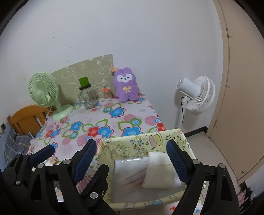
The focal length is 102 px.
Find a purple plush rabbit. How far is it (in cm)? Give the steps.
Position in the image: (126, 84)
Endpoints: (114, 87), (136, 83)
Size in pixels = √((136 - 114)² + (87 - 83)²) = 22 px
Physical size ≈ 13.0 cm
Distance from the camera = focal length × physical size / size in pixels = 102 × 13.0 / 22 = 60.3 cm
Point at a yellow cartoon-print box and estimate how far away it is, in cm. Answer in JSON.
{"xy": [141, 145], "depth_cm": 23.5}
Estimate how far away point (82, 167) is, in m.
0.071
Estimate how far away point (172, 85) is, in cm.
72.5
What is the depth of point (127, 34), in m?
0.492
